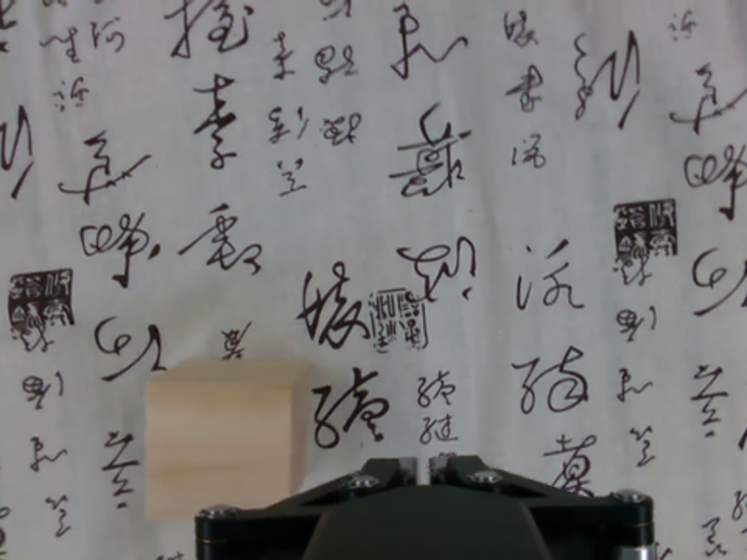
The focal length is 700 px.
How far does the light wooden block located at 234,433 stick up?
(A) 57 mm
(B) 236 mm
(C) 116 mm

A

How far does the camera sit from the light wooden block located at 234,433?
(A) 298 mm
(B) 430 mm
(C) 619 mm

A

